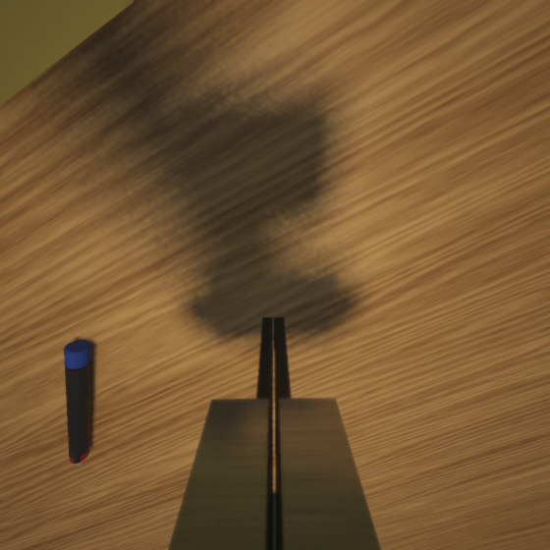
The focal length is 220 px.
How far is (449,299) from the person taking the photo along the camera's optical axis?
133 mm

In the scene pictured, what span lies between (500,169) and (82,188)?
0.619 feet

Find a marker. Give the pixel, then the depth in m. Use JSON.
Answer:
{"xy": [78, 398], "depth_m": 0.135}

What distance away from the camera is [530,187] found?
0.107 metres

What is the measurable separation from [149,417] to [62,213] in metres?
0.148

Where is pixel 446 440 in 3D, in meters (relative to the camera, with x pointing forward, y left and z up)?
(0.203, -0.157, -0.152)

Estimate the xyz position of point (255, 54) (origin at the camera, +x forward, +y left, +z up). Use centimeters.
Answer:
(8.0, 0.7, 8.0)

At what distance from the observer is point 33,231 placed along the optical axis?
10.2cm

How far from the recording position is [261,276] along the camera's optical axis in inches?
4.68

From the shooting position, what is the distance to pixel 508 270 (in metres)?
0.127

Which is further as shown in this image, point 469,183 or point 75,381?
point 75,381

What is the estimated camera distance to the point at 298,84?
0.085 m

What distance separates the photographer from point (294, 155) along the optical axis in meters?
0.095

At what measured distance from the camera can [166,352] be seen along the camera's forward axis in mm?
137

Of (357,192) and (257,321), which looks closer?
(357,192)

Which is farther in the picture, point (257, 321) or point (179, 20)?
point (257, 321)

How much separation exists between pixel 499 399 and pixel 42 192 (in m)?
0.326

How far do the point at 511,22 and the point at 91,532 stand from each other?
49.4 centimetres
